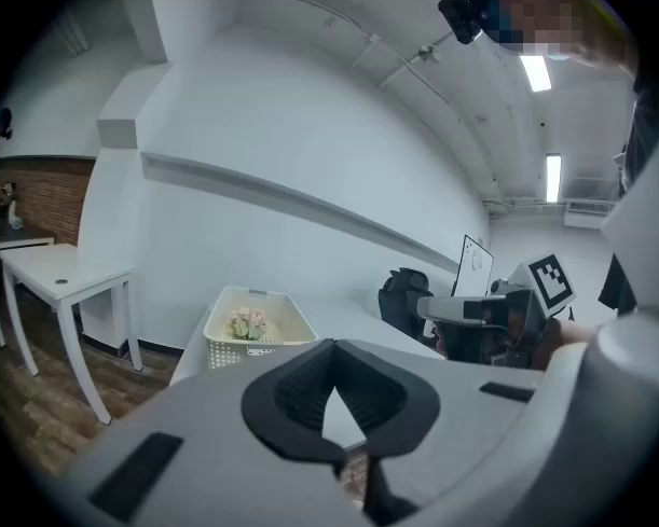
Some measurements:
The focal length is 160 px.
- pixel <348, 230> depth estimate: 144 cm
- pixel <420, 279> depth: 130 cm
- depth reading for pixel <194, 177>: 84 cm
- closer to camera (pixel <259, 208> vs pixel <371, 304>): pixel <259, 208>
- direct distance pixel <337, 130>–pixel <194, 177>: 111 cm
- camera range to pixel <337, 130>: 109 cm
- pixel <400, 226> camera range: 153 cm
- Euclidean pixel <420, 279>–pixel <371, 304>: 61 cm
